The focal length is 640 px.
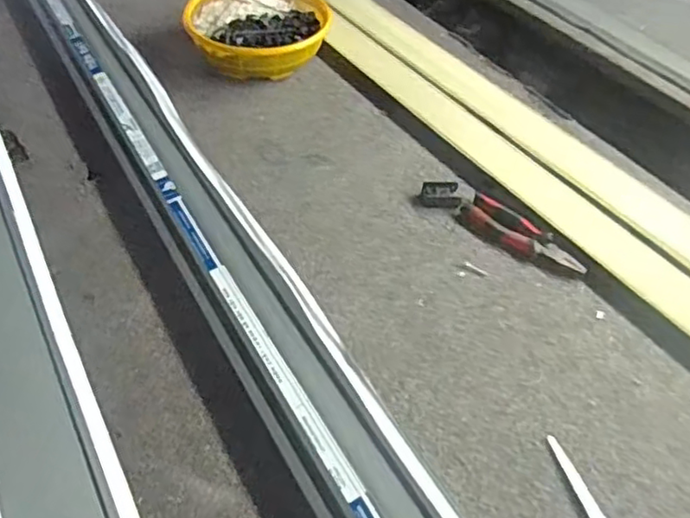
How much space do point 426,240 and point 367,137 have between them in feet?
0.698

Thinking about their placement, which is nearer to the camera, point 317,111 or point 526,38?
point 317,111

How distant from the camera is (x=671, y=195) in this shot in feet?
2.944

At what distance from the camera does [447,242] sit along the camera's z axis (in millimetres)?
806

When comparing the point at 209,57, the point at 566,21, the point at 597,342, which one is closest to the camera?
the point at 597,342

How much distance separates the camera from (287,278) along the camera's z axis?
72.6 centimetres

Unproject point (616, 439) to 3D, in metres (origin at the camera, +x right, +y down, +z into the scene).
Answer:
(0.261, 0.172, 0.652)

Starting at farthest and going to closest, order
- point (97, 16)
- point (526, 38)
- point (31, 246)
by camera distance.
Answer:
point (526, 38)
point (97, 16)
point (31, 246)

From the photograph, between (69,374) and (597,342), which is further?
(597,342)

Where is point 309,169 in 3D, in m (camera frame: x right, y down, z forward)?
(-0.050, -0.125, 0.876)

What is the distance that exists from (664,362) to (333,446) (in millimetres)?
376

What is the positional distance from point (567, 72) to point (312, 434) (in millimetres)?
1563

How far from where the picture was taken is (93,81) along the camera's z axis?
36.95 inches

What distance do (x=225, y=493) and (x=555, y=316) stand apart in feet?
1.344

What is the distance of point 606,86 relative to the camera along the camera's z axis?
5.827 feet

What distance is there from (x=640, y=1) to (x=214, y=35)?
1271mm

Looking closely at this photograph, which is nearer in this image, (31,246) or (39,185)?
(31,246)

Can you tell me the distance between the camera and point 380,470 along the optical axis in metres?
0.579

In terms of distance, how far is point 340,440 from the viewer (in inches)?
23.55

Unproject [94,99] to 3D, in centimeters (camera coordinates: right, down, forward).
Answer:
(-37.8, -24.1, 92.7)

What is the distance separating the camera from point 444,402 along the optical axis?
66.4 cm

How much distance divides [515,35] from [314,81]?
3.519 ft

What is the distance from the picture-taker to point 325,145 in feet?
2.995
